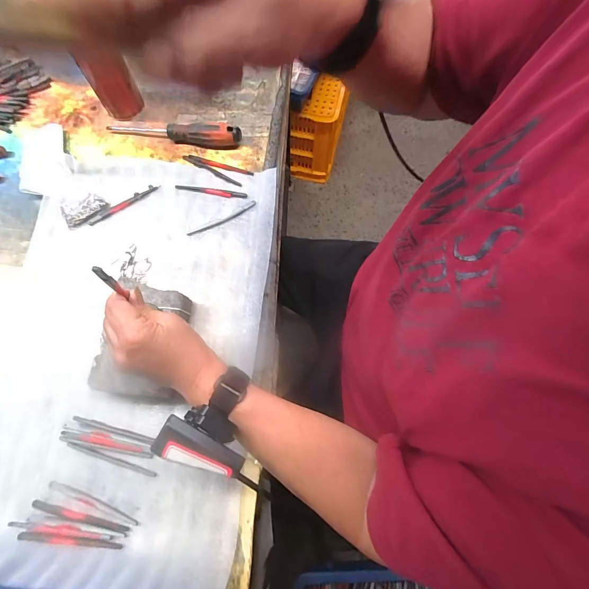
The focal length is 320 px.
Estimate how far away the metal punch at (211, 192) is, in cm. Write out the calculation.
Opposite edges: (175, 186), (247, 197)
Real size ≈ 10.4 cm
Size in the image = √((247 − 175)² + (197 − 186)²) = 73 px
Depth = focal length × real size ÷ size in the image = 320 × 10.4 ÷ 73 = 45.6 cm
